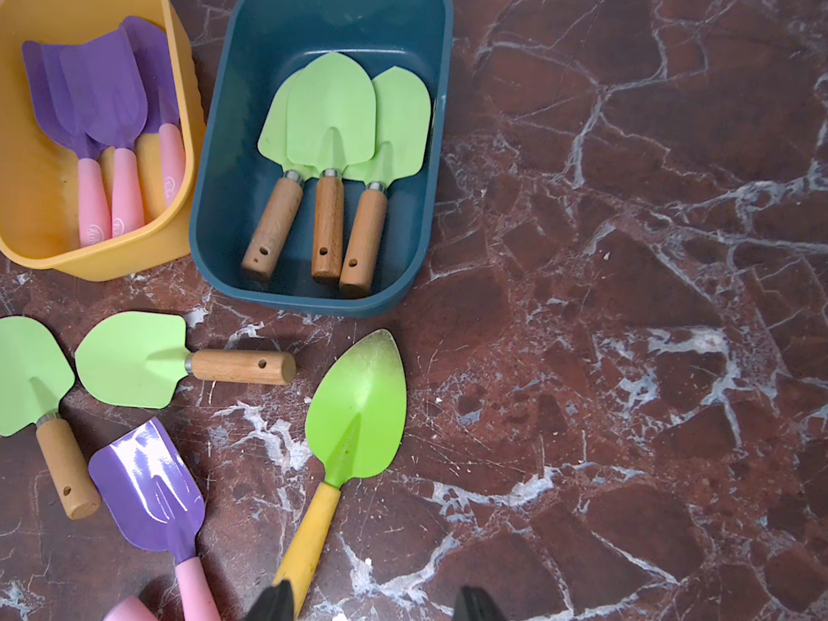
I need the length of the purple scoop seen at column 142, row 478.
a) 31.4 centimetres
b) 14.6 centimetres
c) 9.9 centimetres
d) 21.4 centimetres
c
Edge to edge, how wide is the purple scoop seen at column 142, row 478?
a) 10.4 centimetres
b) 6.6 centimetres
b
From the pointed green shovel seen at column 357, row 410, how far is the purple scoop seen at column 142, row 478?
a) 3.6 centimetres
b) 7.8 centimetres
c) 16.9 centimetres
c
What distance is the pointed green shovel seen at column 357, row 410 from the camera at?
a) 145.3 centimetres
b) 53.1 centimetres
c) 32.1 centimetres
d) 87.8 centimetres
c
